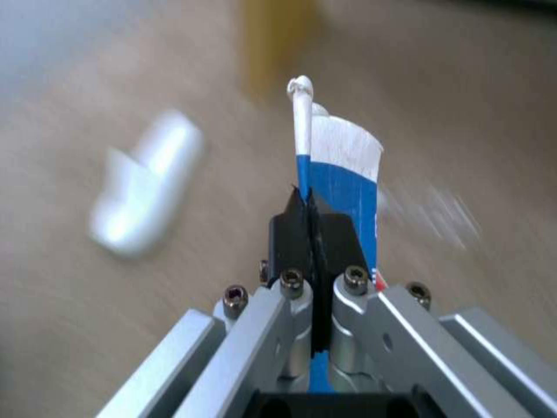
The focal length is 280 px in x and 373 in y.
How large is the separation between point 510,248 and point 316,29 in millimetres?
558

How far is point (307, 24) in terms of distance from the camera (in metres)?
0.657

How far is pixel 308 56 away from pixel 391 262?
45.5 cm

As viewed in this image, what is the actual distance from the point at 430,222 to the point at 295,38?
41.5cm

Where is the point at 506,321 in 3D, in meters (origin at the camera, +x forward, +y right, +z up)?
(0.415, 0.344, -0.128)

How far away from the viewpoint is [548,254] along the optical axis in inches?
18.46

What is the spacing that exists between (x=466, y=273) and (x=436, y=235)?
6.3 cm

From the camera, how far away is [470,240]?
479 mm

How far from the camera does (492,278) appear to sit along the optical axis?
1.468 ft

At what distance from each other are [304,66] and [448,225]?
0.432m

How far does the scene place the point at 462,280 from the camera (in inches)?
17.52

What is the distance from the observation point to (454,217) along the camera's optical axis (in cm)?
49.6

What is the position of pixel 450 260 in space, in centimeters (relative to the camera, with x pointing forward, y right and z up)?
(46.1, 28.7, -6.6)

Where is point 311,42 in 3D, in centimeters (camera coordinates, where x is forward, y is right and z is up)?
(70.9, 8.3, 31.9)

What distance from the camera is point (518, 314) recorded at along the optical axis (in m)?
0.420

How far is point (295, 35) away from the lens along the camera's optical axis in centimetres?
63.2

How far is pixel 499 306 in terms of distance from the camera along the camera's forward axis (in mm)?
425
